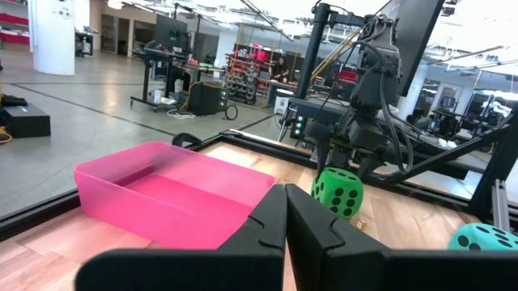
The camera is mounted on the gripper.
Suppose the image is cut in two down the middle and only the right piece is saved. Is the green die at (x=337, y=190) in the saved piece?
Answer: yes
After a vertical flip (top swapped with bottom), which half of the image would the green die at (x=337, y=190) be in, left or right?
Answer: right
